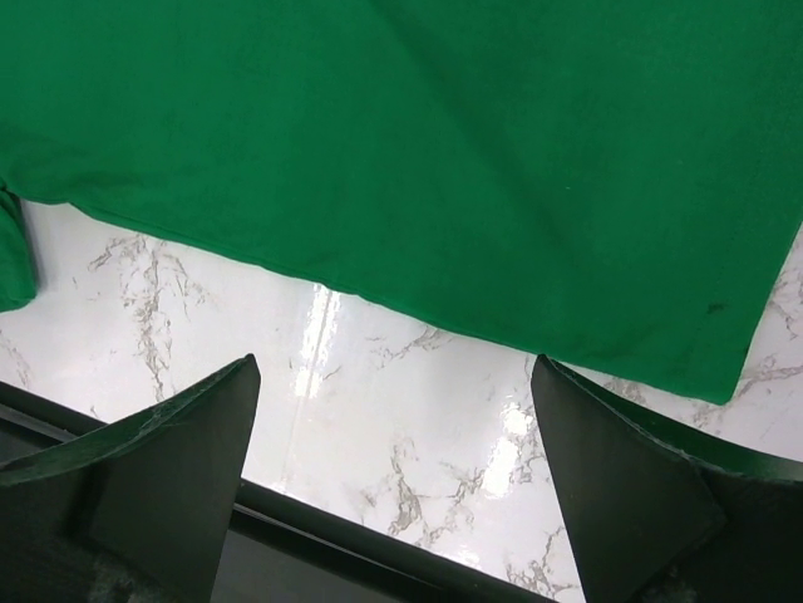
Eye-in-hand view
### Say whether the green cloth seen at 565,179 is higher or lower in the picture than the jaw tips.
Higher.

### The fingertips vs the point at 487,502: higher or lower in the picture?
Higher.

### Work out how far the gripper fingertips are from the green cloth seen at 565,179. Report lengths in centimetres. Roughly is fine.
12 centimeters.

